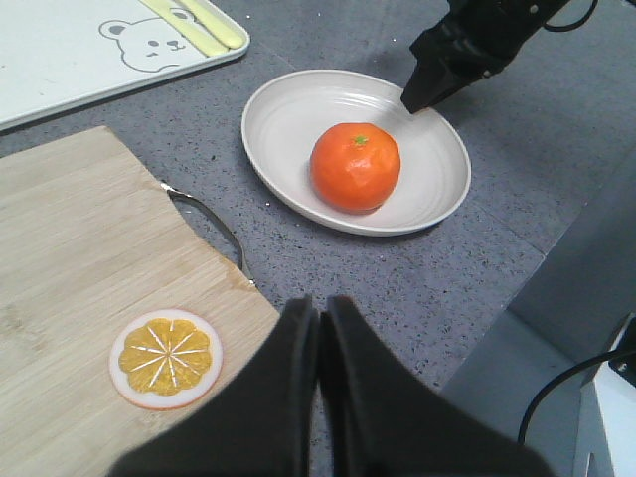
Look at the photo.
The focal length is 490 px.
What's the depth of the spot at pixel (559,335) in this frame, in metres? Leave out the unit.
1.34
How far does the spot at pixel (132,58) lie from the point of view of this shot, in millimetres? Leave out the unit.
460
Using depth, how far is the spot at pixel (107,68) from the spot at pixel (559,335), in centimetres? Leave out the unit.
131
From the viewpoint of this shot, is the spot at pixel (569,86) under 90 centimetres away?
yes
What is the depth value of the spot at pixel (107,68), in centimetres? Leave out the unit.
44
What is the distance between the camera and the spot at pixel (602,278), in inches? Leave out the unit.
46
